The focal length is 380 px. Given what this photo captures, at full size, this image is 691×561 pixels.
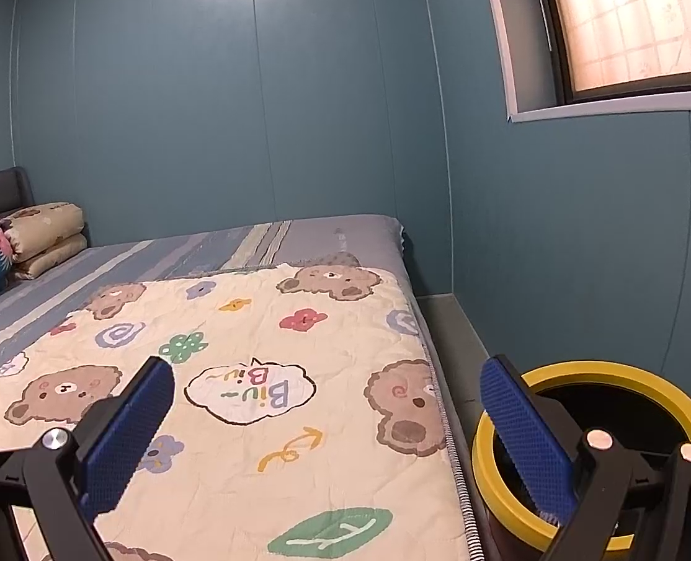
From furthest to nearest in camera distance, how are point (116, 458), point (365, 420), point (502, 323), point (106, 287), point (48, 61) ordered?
point (48, 61)
point (502, 323)
point (106, 287)
point (365, 420)
point (116, 458)

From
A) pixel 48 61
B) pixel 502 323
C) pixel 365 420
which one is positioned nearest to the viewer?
pixel 365 420

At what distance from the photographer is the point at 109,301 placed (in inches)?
33.88

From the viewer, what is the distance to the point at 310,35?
155.1 cm

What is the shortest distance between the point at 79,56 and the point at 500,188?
2.349m

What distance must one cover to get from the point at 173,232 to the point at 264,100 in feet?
2.813

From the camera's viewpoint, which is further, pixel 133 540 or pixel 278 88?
pixel 278 88

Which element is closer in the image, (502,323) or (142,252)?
(502,323)

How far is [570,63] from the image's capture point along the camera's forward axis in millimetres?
787

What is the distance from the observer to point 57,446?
6.1 centimetres

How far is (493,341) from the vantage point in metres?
1.320

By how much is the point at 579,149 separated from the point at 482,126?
0.633 m

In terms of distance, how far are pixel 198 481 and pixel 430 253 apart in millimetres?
1697

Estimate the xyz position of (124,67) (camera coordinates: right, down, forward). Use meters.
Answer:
(-1.216, -1.149, 1.597)

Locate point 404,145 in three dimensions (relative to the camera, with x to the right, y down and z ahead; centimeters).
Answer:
(28.4, -63.9, 172.4)

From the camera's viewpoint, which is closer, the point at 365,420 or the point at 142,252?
the point at 365,420

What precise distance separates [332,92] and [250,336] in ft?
4.606

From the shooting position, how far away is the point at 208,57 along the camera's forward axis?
159.2cm

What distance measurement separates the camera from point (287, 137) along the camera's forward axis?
5.682ft

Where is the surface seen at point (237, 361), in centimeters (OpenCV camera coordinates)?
(-17.1, 13.2, 58.5)

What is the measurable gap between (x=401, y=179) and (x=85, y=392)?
160.4 centimetres

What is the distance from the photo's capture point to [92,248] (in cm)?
187.0

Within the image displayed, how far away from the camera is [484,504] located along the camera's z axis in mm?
302
